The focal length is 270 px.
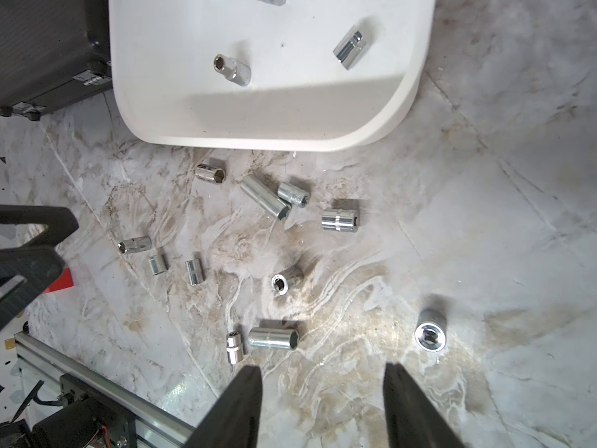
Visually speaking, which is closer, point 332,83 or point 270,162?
point 332,83

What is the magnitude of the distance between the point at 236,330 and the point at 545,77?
312 mm

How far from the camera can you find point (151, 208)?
1.121 feet

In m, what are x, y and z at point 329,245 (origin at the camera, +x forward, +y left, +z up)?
(0.224, -0.027, -0.017)

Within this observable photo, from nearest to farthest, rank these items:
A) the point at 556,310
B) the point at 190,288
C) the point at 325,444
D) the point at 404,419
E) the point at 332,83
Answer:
the point at 404,419 < the point at 556,310 < the point at 332,83 < the point at 325,444 < the point at 190,288

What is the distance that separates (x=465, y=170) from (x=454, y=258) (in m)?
0.06

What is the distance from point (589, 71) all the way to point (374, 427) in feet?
0.88

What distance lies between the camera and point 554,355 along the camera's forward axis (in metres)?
0.15

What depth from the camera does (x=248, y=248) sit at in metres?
0.27

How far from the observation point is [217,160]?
0.28 meters

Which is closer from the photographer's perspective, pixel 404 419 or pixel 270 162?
pixel 404 419

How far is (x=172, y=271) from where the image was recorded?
335mm

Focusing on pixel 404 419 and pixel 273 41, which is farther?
pixel 273 41

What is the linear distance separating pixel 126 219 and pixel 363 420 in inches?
13.84

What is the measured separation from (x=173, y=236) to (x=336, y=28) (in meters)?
0.26

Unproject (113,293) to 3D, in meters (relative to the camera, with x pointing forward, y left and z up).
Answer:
(0.408, 0.257, -0.091)

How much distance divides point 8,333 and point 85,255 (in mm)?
374

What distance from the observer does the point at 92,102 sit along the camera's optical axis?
1.248 ft

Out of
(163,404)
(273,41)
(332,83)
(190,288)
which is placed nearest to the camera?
(332,83)

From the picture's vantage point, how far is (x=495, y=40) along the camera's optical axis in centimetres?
15.2

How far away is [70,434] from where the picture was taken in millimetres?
423

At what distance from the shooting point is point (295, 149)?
155mm

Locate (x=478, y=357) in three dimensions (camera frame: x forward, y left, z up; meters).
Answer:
(0.174, -0.124, -0.085)
